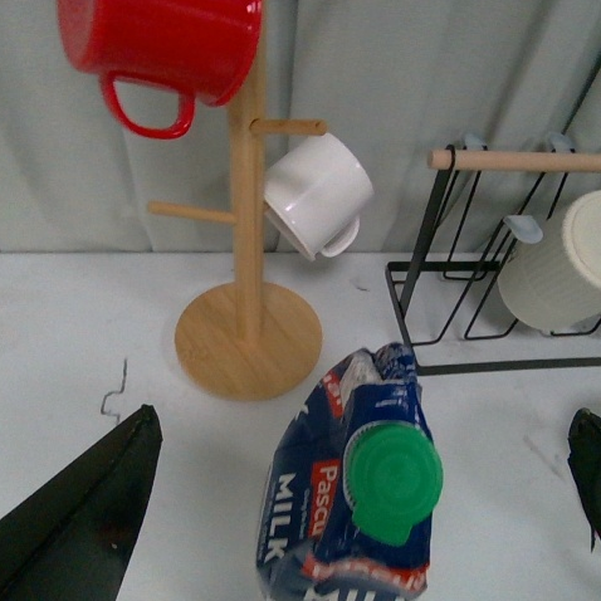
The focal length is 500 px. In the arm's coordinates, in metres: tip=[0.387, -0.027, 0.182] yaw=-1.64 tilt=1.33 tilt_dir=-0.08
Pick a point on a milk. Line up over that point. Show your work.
Milk: pixel (341, 502)
Where the gripper would land: (307, 568)
Gap right in the picture ≈ 0.009 m
Gap up in the picture ≈ 0.013 m
Picture right, in the arm's axes = (cos(yaw), sin(yaw)) = (cos(-1.64), sin(-1.64)) = (-0.069, -0.998)
Picture up, in the arm's axes = (-sin(yaw), cos(yaw)) = (0.998, -0.069)
Move = gap right * picture right + gap up * picture up = 0.009 * (-0.069, -0.998) + 0.013 * (0.998, -0.069) = (0.012, -0.010) m
New position = tip + move = (0.387, -0.027) + (0.012, -0.010) = (0.399, -0.037) m
Distance to move = sqrt(0.012^2 + (-0.010)^2) = 0.016 m
Lined up before the move (within 0.02 m)? 0.016 < 0.02, so yes
